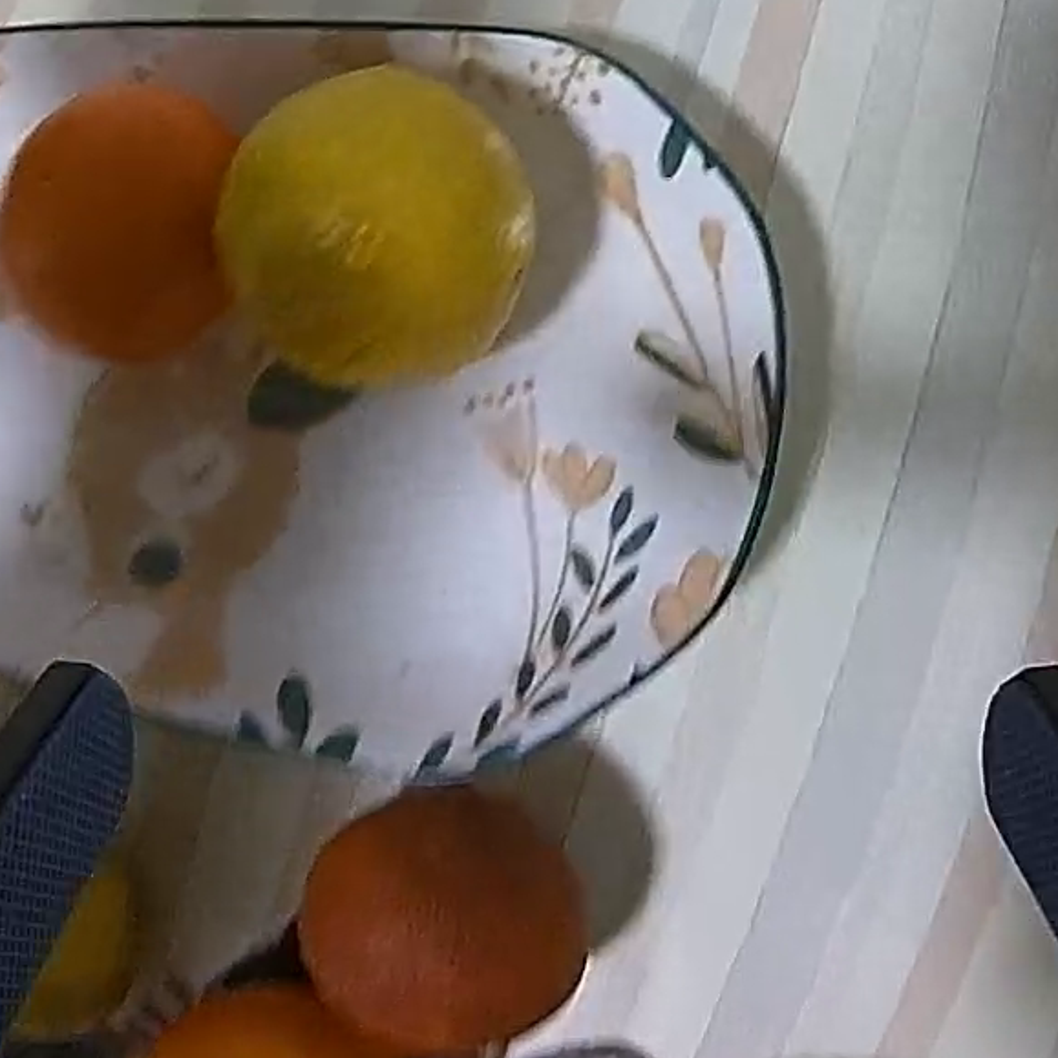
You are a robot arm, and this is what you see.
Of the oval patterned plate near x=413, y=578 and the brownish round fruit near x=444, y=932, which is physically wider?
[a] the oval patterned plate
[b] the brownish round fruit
[a] the oval patterned plate
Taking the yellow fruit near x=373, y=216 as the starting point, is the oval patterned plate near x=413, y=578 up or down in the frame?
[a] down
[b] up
[a] down
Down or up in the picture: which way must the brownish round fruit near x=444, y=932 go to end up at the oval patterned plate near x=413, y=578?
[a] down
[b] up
[b] up
